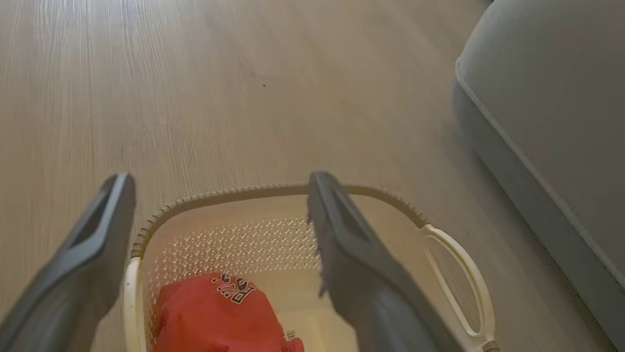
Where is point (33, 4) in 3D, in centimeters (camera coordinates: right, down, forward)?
(-54.4, -33.5, 74.7)

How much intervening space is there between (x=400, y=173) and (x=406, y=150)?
58 millimetres

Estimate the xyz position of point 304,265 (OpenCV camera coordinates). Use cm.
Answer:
(-1.3, 10.6, 54.0)

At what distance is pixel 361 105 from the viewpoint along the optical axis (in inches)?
31.89

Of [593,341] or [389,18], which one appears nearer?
[593,341]

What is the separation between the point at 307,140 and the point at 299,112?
0.064m

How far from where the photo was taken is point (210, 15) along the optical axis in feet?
2.843

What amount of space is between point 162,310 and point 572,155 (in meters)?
0.504

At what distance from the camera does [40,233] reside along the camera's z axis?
0.498m

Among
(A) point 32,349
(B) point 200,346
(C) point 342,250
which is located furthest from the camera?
(B) point 200,346

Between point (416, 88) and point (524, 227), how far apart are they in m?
0.314

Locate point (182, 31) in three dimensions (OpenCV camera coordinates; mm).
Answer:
(-255, -284, 813)

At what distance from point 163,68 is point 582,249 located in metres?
0.663

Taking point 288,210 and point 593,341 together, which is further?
point 593,341

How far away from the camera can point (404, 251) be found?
1.579 ft

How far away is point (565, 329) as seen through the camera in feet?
2.080

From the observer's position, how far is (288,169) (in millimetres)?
670

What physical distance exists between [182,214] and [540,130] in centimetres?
46.9

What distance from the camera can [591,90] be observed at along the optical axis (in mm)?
546

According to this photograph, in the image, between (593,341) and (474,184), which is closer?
(593,341)

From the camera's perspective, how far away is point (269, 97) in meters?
0.759

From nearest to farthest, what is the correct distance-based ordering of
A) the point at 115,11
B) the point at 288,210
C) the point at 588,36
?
the point at 288,210 → the point at 588,36 → the point at 115,11

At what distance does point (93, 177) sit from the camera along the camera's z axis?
56.5 cm
